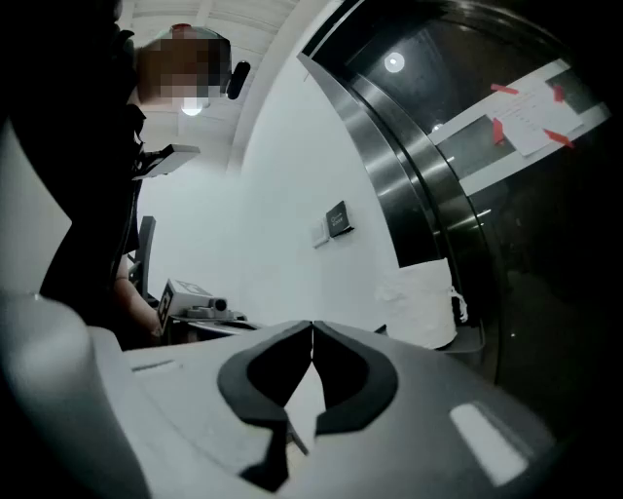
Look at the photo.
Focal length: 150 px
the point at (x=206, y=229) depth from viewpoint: 2.38 metres.
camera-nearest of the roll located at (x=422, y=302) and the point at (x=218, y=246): The roll located at (x=422, y=302).
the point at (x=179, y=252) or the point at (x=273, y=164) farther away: The point at (x=179, y=252).
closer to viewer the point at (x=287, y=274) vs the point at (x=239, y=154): The point at (x=287, y=274).
